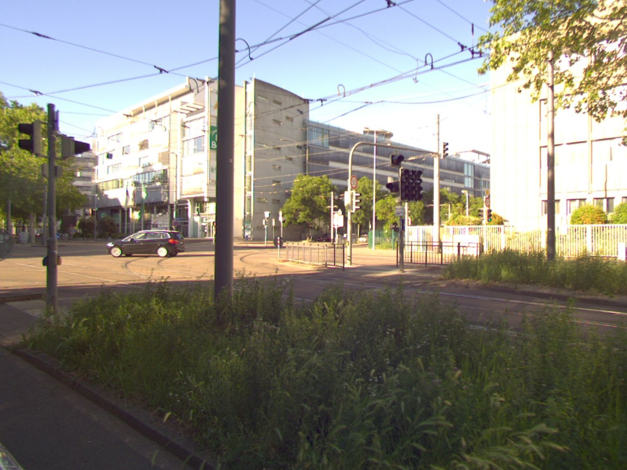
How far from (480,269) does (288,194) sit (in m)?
66.9

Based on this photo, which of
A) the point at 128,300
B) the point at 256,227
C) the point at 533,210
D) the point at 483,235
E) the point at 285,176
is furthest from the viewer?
the point at 285,176

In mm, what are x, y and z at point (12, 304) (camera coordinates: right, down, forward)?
(-5970, 1335, 9730)

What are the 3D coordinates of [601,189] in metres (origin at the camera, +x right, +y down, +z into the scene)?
(26.26, -4.01, 39.49)

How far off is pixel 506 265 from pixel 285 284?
6.37 metres

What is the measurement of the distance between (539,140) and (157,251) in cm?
3666

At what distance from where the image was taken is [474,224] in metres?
36.4

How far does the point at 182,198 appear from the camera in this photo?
79.2 m

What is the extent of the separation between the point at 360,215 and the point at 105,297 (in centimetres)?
5783

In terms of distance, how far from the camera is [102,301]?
10.3 metres

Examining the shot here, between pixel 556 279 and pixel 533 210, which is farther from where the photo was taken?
pixel 533 210

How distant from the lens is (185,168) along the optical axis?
7877cm

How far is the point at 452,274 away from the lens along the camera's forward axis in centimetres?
1375

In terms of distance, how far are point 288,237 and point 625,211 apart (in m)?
52.7

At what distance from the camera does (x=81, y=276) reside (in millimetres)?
16364

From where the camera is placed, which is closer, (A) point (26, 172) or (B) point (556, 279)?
(B) point (556, 279)

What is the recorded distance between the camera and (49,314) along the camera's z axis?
837cm

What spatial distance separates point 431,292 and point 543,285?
2.78 meters

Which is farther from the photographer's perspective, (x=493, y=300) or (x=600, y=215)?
(x=600, y=215)

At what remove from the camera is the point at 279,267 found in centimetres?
503

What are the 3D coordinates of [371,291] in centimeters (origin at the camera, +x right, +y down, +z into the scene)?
(152, 142, 1177)

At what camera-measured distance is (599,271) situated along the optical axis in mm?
10447

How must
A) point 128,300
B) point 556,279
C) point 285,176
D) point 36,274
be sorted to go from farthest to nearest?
1. point 285,176
2. point 36,274
3. point 556,279
4. point 128,300
